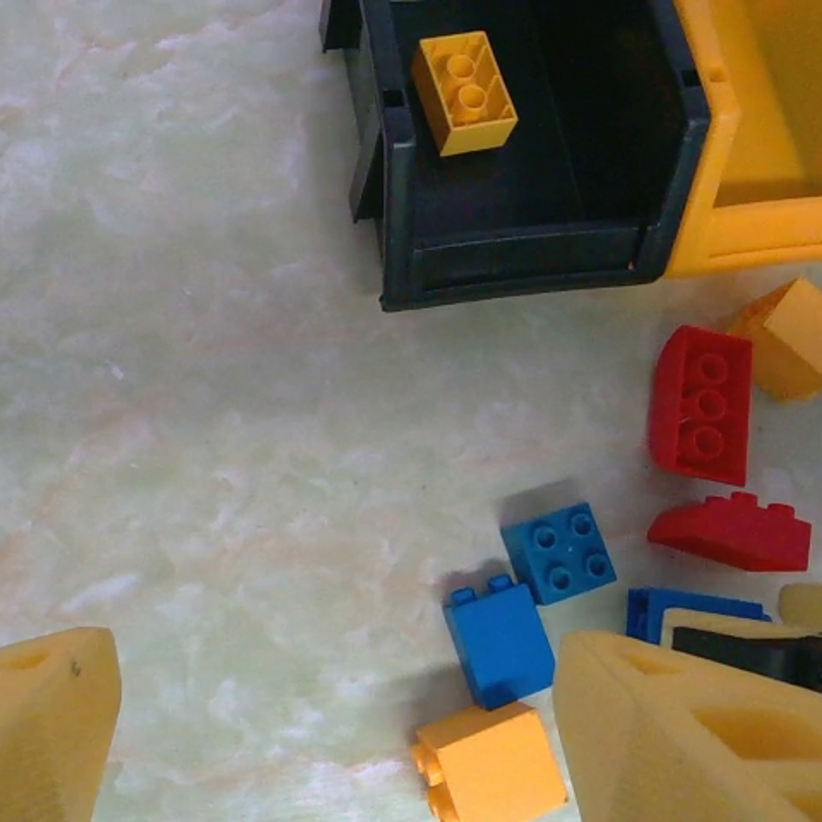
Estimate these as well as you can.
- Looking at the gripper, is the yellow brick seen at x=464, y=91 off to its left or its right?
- right
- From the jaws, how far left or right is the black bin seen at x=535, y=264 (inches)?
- 3.0 in to the right
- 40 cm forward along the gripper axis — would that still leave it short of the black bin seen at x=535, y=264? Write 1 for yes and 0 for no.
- 0
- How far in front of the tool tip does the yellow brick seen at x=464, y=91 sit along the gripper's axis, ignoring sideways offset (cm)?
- 26.2 cm
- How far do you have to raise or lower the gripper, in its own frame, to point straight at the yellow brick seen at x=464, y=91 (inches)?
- 2.0 in up
